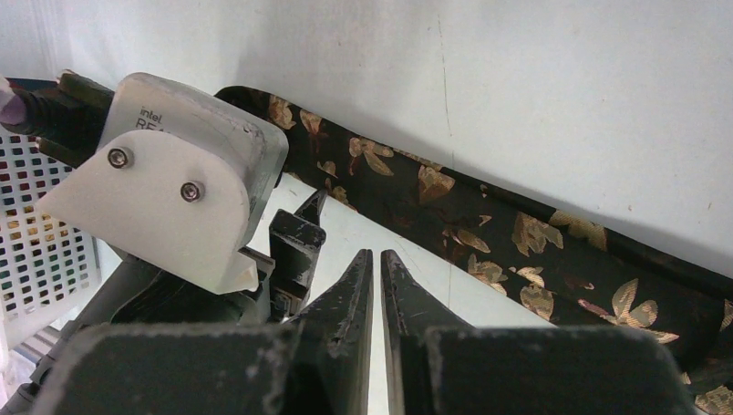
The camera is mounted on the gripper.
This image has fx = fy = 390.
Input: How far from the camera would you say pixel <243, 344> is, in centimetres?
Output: Looks like 3.4 centimetres.
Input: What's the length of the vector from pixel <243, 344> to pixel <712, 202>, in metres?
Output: 0.215 metres or so.
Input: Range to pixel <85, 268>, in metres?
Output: Pixel <85, 268> sits about 0.414 metres away.
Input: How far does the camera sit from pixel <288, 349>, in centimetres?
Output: Approximately 3.3 centimetres.
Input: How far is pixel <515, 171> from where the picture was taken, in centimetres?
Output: 20.9 centimetres.
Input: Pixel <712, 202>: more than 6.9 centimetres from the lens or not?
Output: yes
